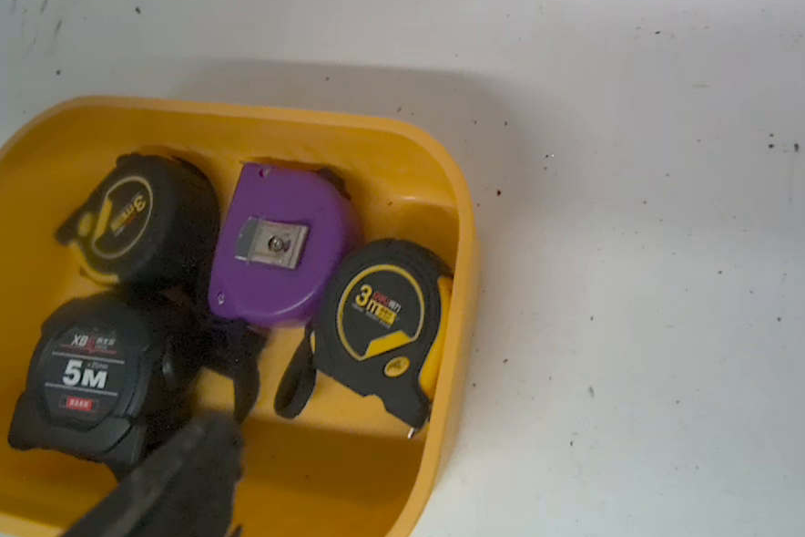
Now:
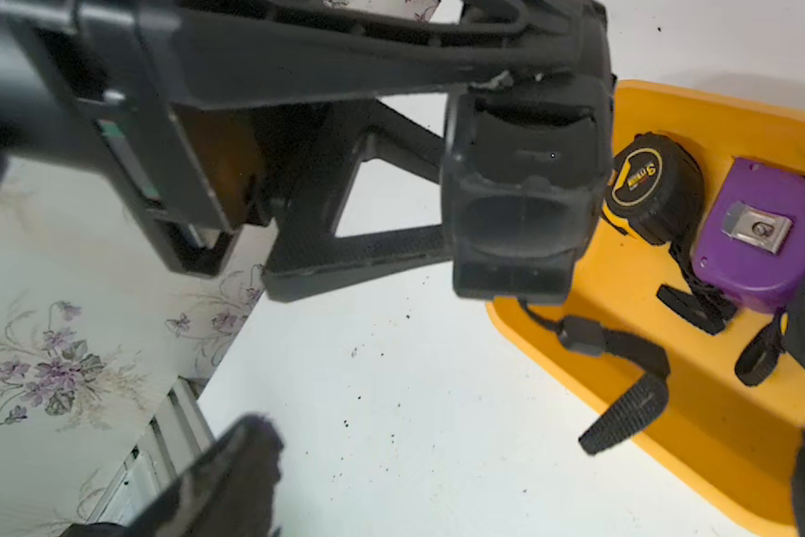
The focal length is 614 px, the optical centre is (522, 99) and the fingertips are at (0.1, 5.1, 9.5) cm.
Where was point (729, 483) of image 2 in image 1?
[284, 532]
